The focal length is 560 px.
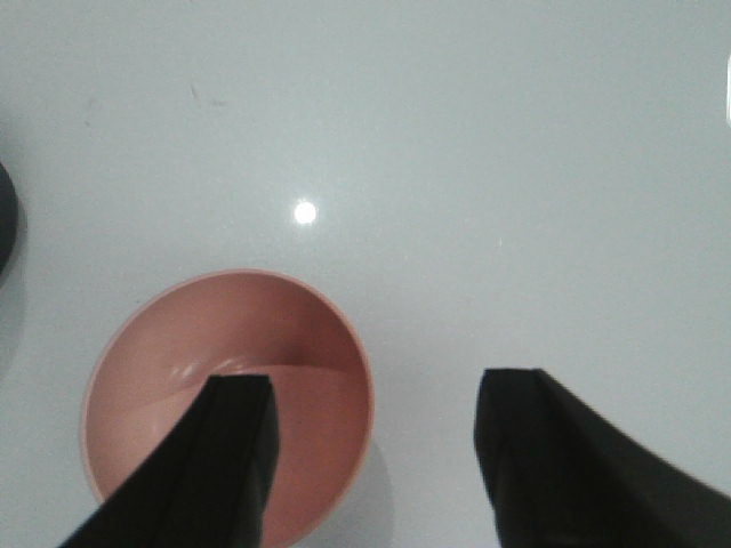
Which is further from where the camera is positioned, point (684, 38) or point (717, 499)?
point (684, 38)

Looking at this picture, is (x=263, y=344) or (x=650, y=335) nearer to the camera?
(x=263, y=344)

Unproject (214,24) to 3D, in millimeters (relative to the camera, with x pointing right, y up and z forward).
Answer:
(-115, 185, 443)

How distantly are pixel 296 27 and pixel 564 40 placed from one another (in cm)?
20.7

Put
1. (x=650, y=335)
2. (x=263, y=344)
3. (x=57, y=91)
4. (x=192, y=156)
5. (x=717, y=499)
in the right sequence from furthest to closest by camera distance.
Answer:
(x=57, y=91) > (x=192, y=156) > (x=650, y=335) > (x=263, y=344) > (x=717, y=499)

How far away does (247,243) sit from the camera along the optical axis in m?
0.359

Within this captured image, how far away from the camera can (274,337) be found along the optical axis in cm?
30.5

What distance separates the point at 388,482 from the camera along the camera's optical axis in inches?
11.66

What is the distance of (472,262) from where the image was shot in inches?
13.93

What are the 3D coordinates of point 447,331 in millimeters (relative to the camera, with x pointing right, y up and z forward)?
(50, -42, 332)

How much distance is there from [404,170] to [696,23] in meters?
0.268

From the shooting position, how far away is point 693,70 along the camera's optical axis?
42.2 cm

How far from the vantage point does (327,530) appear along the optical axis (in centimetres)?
28.8

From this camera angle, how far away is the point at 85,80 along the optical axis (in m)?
0.419

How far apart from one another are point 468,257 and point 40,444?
266 millimetres

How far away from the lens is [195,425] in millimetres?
93

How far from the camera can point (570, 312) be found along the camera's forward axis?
339 mm

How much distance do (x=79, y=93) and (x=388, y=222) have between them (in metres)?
0.249

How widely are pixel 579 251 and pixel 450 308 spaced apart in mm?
93

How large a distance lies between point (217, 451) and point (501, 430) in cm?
4.9

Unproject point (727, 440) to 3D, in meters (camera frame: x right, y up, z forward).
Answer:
(0.198, -0.097, 0.308)

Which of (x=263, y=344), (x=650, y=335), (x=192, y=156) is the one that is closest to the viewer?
(x=263, y=344)

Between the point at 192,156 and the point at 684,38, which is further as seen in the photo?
the point at 684,38
